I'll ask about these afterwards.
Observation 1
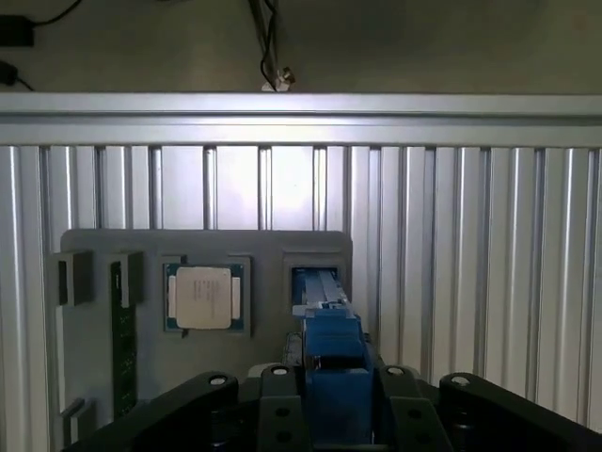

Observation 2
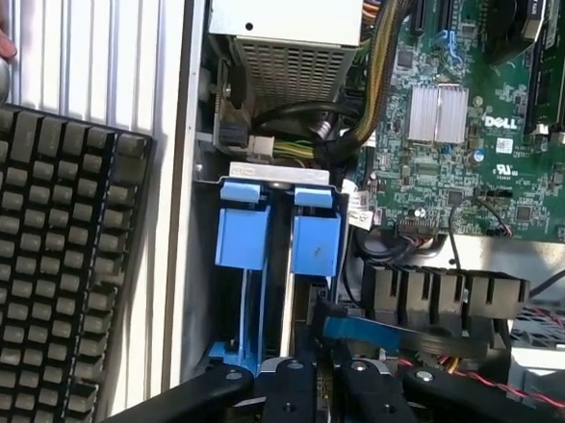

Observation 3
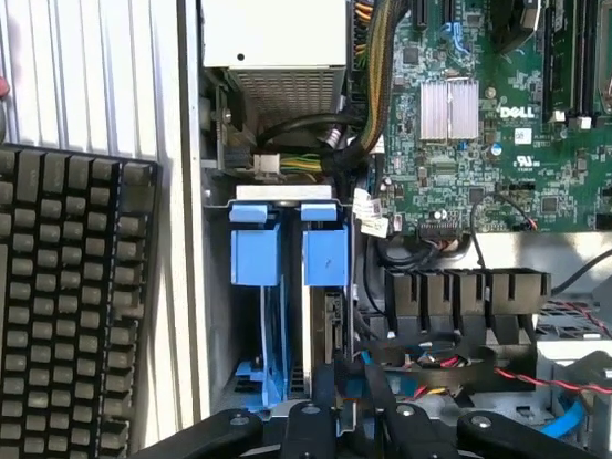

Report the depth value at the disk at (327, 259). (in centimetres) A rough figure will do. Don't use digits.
Twenty-one centimetres.
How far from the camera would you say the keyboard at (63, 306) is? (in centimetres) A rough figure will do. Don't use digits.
Thirty-four centimetres.
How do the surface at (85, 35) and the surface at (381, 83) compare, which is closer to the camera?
The surface at (381, 83).
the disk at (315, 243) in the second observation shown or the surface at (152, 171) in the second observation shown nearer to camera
The disk at (315, 243) in the second observation shown.
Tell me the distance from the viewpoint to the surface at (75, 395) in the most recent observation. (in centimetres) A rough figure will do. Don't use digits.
Thirty-four centimetres.
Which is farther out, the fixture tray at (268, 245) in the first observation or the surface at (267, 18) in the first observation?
The surface at (267, 18) in the first observation.
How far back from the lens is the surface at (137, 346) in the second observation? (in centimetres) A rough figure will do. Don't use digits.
Thirty-four centimetres.
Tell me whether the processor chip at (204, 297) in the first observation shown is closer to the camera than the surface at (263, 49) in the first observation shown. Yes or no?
Yes.
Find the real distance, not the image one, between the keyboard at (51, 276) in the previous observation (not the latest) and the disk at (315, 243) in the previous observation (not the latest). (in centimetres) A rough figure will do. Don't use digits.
Twenty-four centimetres.
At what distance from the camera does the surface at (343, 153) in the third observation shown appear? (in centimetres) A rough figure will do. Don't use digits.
Twenty-seven centimetres.
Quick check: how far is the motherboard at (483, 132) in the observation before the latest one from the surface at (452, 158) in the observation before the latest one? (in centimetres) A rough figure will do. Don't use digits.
Three centimetres.
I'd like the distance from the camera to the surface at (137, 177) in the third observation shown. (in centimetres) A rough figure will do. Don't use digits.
Thirty-three centimetres.
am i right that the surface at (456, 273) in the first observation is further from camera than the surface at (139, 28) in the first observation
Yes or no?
No.
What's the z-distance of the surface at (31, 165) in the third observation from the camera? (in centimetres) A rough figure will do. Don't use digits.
Thirty-three centimetres.
